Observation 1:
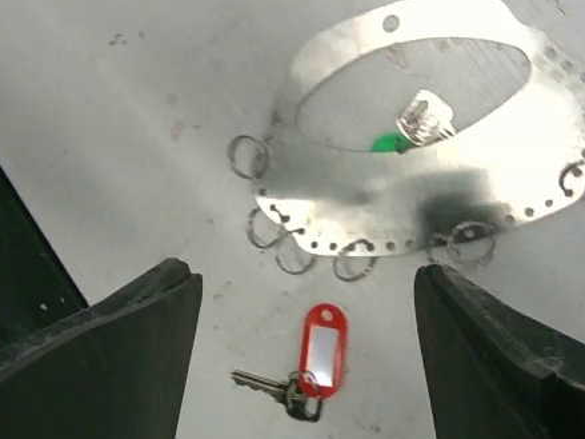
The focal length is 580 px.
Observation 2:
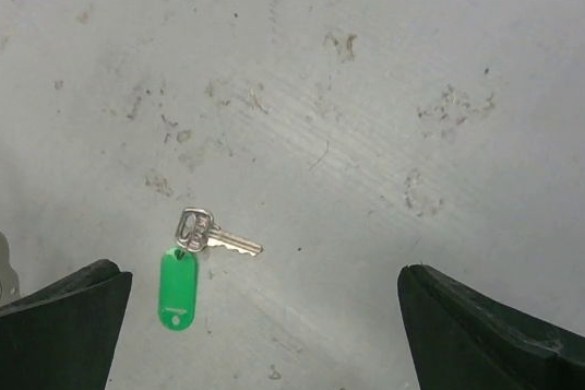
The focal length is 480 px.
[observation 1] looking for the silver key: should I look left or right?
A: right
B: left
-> A: right
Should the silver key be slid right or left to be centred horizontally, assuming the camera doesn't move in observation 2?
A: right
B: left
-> A: right
